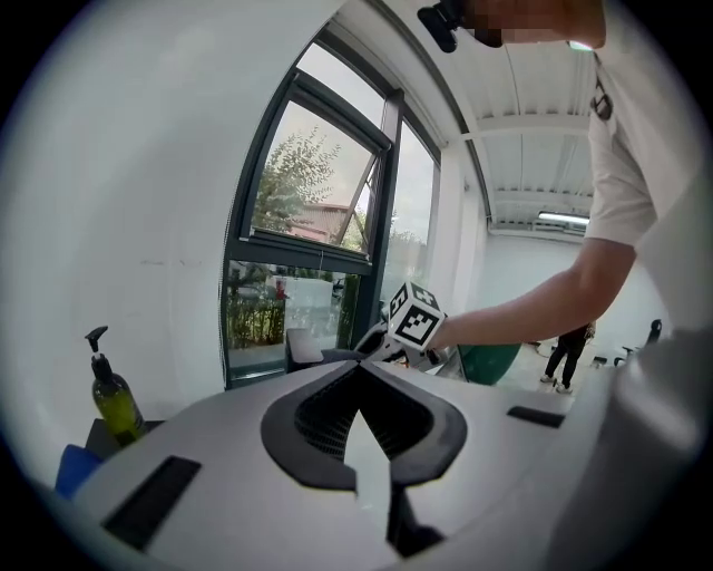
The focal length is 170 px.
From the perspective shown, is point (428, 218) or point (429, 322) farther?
point (428, 218)

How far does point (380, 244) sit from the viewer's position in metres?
0.962

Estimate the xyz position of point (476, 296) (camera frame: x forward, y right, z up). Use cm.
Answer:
(294.8, 236.4, -28.5)

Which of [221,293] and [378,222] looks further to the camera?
[378,222]

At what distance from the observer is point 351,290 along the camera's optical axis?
3.601ft

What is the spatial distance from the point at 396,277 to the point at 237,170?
4.553 feet

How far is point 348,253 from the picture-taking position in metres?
0.842

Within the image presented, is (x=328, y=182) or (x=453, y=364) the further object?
(x=453, y=364)

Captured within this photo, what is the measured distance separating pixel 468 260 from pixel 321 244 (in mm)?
2236

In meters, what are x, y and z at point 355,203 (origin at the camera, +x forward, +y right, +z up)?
(0.920, -0.010, 0.453)

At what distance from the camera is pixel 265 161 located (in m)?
0.490

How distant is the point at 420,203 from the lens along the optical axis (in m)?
1.587

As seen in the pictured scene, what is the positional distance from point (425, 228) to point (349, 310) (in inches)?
50.48

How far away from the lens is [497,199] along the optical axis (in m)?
2.354

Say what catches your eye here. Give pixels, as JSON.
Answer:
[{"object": "window", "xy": [314, 173]}]

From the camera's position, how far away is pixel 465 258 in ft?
7.063

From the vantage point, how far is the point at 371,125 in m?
0.777

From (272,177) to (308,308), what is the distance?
67.8cm
